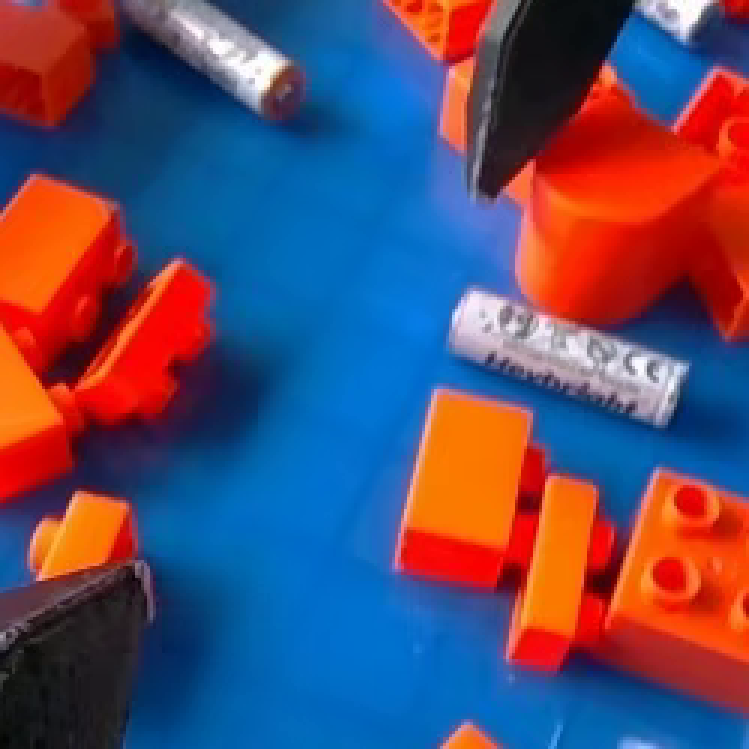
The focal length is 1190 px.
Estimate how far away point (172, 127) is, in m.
0.246
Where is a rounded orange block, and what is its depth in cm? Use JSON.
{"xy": [618, 196], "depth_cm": 21.5}
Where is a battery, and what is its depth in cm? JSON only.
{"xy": [504, 337], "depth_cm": 21.5}
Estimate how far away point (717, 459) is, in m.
0.222
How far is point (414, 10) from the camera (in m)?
0.272
